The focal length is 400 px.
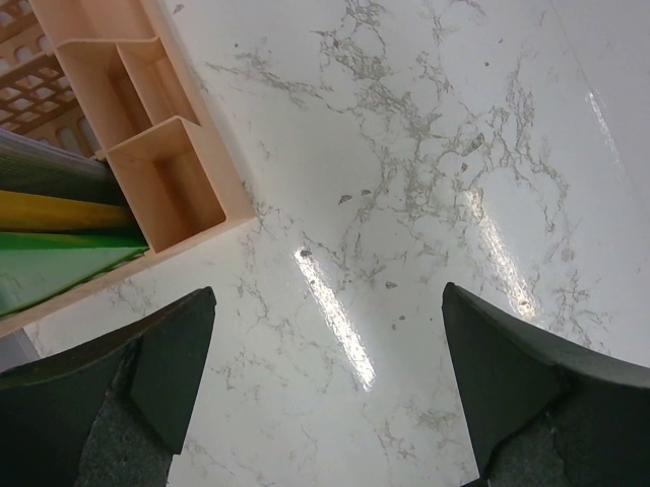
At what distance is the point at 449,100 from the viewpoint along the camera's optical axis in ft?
1.17

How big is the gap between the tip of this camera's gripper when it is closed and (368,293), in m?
0.23

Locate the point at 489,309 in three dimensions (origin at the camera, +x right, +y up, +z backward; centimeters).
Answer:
(4.6, -1.9, -11.4)

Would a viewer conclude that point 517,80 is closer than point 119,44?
No

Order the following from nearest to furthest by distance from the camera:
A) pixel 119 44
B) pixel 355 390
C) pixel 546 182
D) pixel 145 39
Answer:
pixel 119 44 → pixel 145 39 → pixel 546 182 → pixel 355 390

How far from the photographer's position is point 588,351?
84 millimetres

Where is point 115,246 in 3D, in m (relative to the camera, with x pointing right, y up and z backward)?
(-0.131, -0.001, -0.241)

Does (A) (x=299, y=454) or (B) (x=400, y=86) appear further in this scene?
(A) (x=299, y=454)

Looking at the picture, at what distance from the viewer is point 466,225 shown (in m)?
0.37

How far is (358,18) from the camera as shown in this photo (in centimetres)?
35.1

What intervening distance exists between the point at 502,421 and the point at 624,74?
383 millimetres

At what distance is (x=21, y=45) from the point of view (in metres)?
0.36

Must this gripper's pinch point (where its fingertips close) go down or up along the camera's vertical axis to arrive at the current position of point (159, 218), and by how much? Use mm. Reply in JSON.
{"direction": "up", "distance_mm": 40}

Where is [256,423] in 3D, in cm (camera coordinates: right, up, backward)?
(-7.4, -17.9, -39.6)

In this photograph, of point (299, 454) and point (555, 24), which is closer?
point (555, 24)

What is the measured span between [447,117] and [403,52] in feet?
0.23

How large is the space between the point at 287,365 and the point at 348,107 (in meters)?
0.25

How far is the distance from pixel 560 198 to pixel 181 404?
0.36 m

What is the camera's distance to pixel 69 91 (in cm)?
33.7

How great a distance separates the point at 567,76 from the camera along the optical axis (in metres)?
0.35

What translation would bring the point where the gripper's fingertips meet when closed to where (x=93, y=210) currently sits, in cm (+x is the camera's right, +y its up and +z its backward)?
(-15.3, 4.1, -10.9)

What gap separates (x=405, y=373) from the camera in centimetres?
38.5

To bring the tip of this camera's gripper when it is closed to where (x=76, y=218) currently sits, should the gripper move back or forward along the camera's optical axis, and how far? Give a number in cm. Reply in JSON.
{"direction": "forward", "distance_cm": 9.1}

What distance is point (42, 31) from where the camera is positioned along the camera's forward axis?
35.6 centimetres

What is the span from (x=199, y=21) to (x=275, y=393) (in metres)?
0.36

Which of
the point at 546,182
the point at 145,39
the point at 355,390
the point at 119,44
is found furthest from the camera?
the point at 355,390

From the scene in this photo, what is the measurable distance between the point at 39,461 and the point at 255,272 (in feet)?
1.04
